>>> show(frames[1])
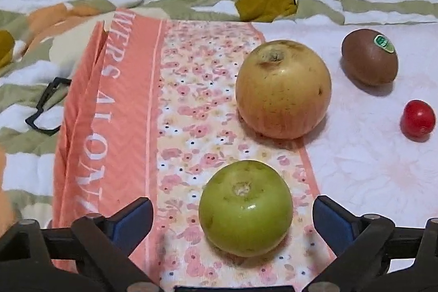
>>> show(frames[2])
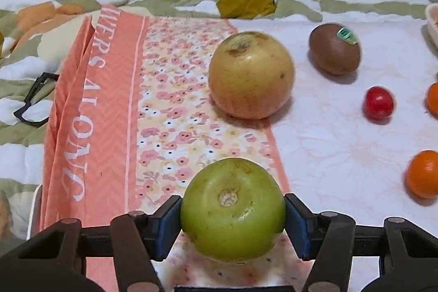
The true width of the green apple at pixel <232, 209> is 0.046 m.
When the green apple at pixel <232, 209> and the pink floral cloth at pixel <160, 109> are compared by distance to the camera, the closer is the green apple.
